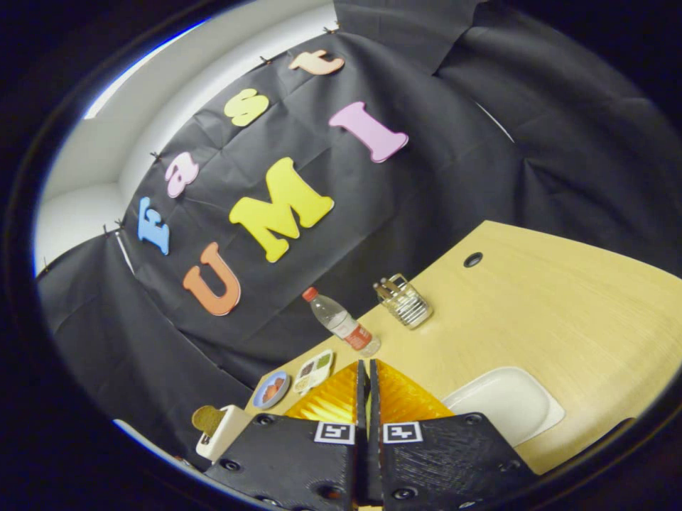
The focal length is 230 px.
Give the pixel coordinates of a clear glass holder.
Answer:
(404, 301)

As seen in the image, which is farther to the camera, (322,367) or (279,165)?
(279,165)

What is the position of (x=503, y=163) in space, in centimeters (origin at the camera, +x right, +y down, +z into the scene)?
(58.3, -40.4, 62.3)

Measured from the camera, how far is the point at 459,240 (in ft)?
2.526

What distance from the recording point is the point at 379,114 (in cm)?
69.2

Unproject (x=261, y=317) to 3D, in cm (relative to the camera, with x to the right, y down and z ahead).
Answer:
(-35.1, 30.1, 91.7)

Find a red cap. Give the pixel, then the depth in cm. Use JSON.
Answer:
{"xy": [310, 294], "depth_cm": 47.9}

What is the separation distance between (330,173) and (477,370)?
31.30 inches

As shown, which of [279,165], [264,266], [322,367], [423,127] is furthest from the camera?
[264,266]

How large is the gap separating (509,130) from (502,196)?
308 mm

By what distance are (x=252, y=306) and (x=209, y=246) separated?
0.356 metres

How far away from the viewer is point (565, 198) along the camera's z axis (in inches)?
18.80

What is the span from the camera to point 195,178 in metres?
0.842

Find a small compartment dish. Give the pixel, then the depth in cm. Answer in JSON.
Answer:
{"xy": [313, 370], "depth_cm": 61.0}

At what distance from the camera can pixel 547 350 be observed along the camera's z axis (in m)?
0.173

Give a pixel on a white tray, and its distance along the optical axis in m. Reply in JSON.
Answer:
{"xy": [509, 401], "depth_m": 0.155}

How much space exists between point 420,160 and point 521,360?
30.01 inches

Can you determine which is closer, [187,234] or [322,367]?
[322,367]

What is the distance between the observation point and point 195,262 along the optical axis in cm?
92.2

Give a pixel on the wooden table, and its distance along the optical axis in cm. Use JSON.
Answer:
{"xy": [555, 306], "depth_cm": 21.2}

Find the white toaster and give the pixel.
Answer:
[222,432]

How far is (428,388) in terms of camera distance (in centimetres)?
28.7

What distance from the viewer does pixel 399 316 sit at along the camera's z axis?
1.521 feet
